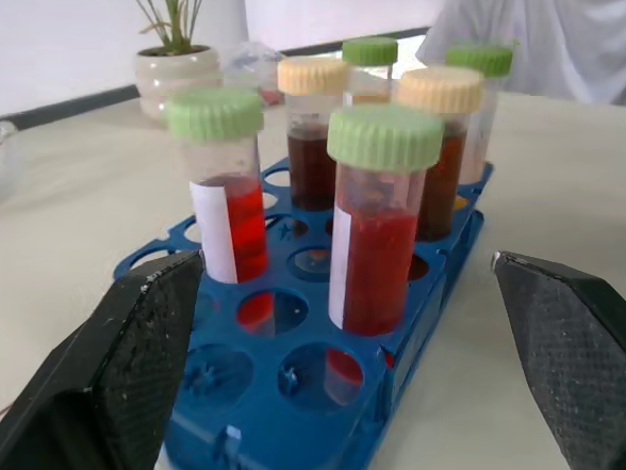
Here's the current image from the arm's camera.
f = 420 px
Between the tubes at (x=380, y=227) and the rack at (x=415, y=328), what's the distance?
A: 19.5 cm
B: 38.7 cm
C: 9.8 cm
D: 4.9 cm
D
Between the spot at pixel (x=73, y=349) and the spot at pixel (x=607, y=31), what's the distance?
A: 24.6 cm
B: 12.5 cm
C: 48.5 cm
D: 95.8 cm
D
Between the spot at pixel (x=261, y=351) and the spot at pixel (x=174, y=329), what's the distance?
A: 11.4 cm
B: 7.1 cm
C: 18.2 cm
B
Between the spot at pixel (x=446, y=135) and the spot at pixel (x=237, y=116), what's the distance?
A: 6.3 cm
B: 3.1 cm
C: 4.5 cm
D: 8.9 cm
D
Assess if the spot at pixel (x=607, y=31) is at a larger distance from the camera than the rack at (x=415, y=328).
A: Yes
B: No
A
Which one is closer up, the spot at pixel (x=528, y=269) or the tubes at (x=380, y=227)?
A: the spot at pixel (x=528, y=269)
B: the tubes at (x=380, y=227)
A
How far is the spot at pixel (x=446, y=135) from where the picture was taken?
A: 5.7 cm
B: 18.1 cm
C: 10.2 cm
B
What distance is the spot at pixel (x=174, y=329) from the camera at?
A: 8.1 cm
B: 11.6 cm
A
